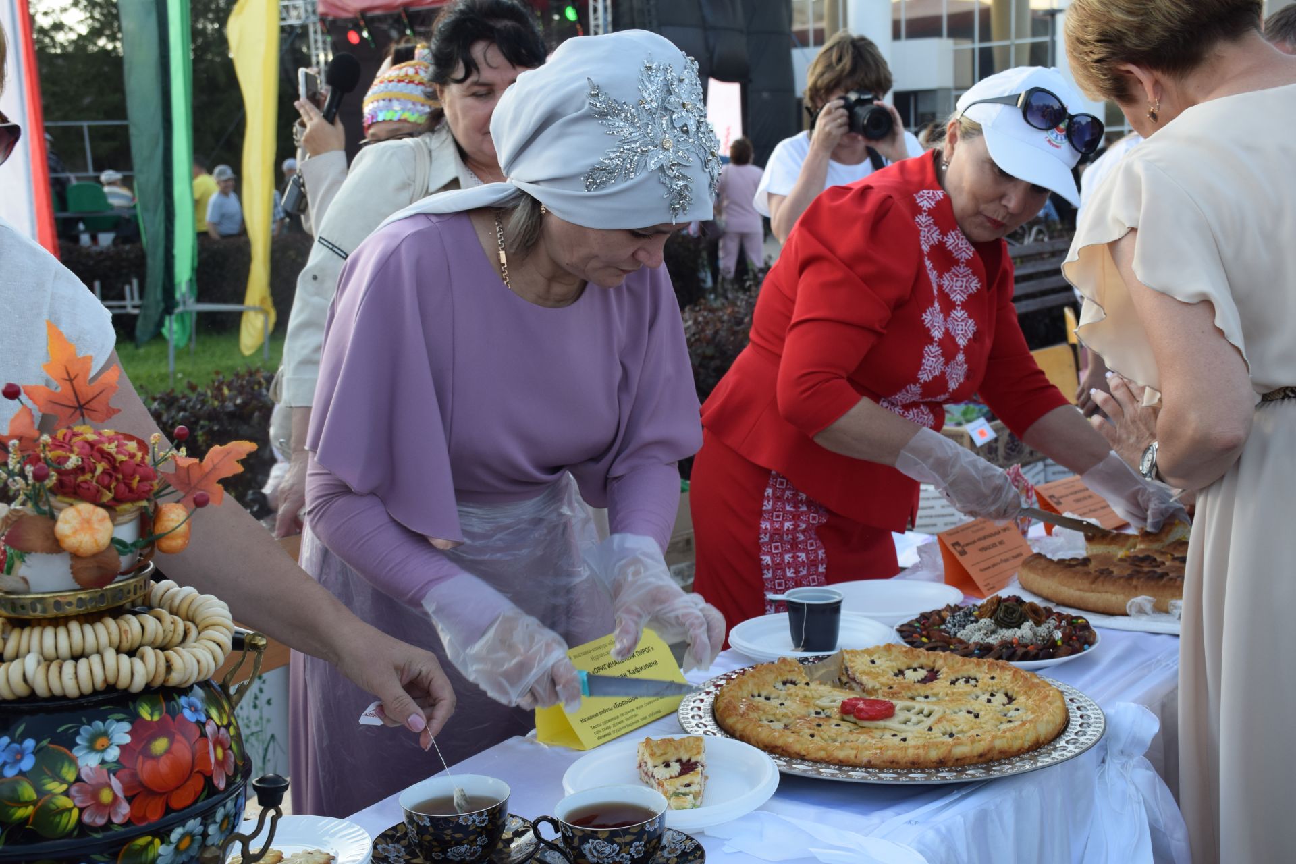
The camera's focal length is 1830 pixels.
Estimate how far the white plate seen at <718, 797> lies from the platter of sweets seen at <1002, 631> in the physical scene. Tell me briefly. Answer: Looks like 2.1 ft.
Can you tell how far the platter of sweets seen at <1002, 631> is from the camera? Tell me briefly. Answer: That's 7.6 ft.
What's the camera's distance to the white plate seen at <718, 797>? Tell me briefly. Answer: 6.0 ft or so.
